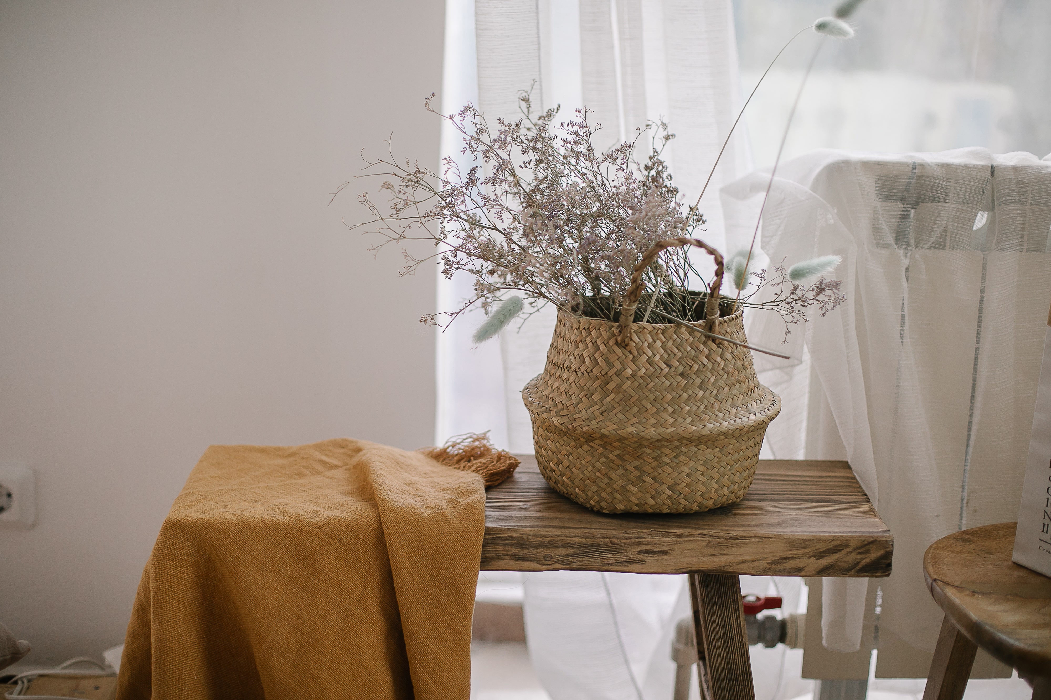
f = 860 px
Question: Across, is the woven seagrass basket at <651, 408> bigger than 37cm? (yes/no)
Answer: No

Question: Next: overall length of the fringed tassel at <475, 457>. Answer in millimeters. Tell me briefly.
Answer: At its longest, the fringed tassel at <475, 457> measures roughly 111mm.

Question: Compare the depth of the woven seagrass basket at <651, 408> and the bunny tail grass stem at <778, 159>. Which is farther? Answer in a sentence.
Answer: Of the woven seagrass basket at <651, 408> and the bunny tail grass stem at <778, 159>, the one farther from the camera is the bunny tail grass stem.

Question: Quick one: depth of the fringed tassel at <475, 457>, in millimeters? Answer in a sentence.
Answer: The range from the camera to the fringed tassel at <475, 457> is 996mm.

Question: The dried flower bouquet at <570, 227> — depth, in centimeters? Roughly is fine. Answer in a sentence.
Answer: The camera sees the dried flower bouquet at <570, 227> at a depth of 84cm.

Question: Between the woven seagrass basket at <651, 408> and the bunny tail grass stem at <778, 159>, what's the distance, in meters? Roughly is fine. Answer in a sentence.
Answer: distance from the woven seagrass basket at <651, 408> to the bunny tail grass stem at <778, 159> is roughly 0.35m

